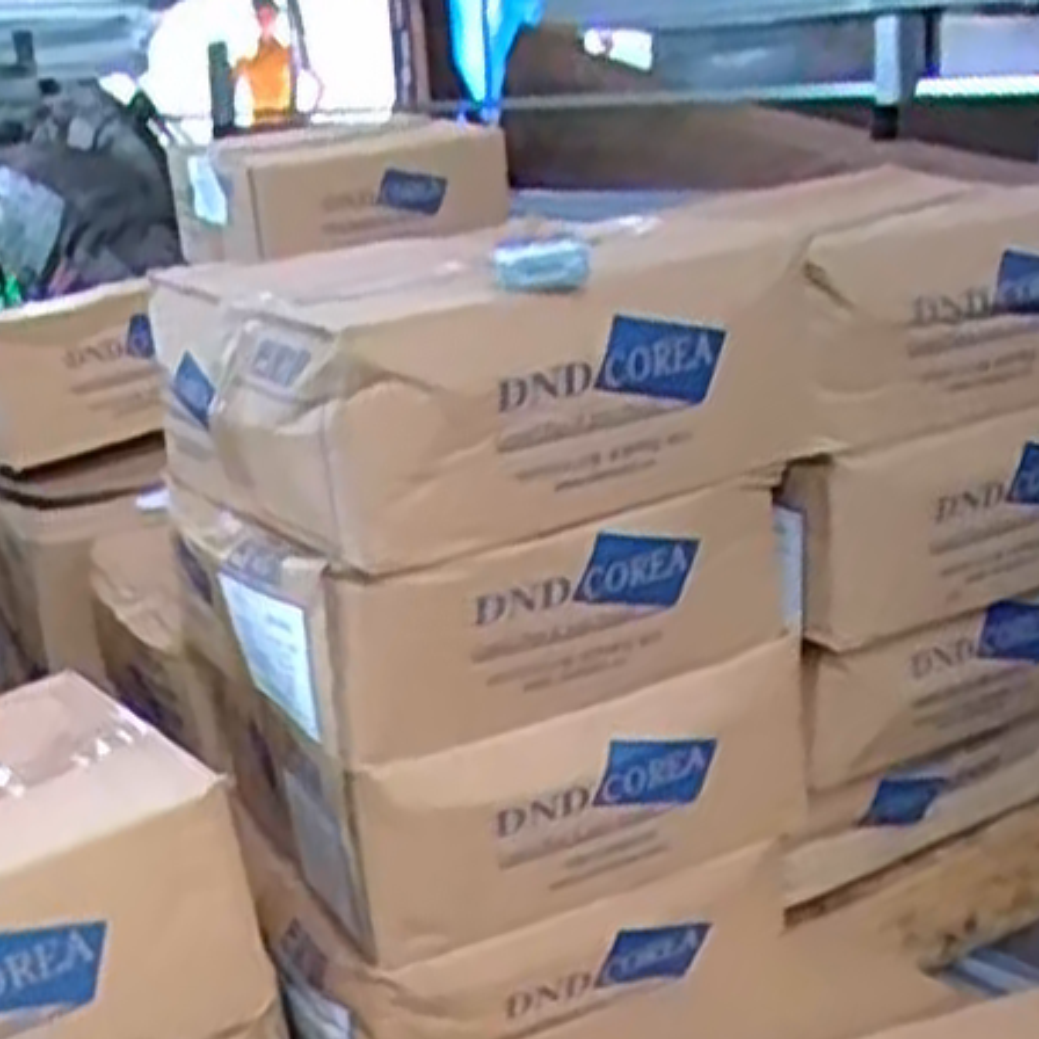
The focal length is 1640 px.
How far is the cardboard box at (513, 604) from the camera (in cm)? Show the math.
Endpoints: (194, 622), (782, 615)
Physical size ≈ 37.5 cm
Apparent size = √((782 - 194)² + (622 - 615)²) = 588 px
Distance = focal length × physical size / apparent size = 1640 × 37.5 / 588 = 104.6 cm
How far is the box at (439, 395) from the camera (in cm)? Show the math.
Endpoints: (166, 436), (809, 346)
Physical size ≈ 40.9 cm
Apparent size = √((809 - 166)² + (436 - 346)²) = 649 px
Distance = focal length × physical size / apparent size = 1640 × 40.9 / 649 = 103.4 cm
